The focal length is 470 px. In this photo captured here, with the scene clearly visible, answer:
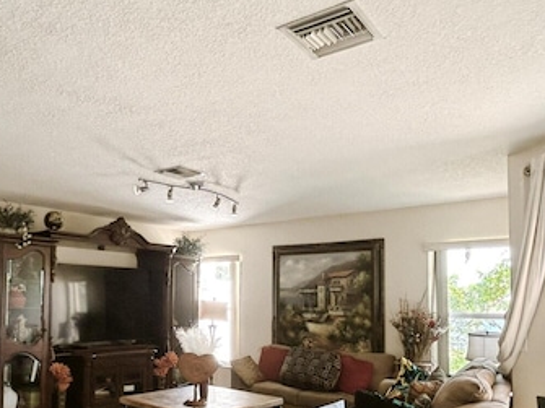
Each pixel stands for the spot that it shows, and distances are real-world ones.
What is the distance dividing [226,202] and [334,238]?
1.55m

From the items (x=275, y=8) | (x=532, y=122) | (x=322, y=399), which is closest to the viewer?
(x=275, y=8)

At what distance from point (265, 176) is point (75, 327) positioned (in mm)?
2870

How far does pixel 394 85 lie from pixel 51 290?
376cm

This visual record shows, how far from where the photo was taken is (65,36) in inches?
71.6

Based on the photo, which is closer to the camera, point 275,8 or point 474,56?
point 275,8

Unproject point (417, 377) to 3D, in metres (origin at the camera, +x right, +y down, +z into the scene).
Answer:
(1.18, 1.46, 3.90)

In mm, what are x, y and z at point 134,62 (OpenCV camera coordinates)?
(-596, -584, 2035)

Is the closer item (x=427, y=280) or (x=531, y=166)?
(x=531, y=166)

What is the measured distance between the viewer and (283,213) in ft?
18.2

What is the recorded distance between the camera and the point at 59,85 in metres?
2.20

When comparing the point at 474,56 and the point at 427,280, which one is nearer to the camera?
the point at 474,56

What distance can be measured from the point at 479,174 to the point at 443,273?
1.38 m

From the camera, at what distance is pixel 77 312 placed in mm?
4975

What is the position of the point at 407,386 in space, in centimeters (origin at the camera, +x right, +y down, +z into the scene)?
(103, 143, 363)

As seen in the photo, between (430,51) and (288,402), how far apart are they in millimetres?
3666

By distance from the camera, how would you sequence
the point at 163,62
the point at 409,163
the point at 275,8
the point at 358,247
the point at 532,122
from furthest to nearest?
the point at 358,247 → the point at 409,163 → the point at 532,122 → the point at 163,62 → the point at 275,8

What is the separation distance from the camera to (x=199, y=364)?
3612mm

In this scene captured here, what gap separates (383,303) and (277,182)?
2048 mm

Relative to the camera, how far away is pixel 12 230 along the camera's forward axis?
4234 mm

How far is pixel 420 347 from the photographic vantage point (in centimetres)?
474

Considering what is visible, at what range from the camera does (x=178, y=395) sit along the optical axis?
3868 mm

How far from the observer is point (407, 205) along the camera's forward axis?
205 inches
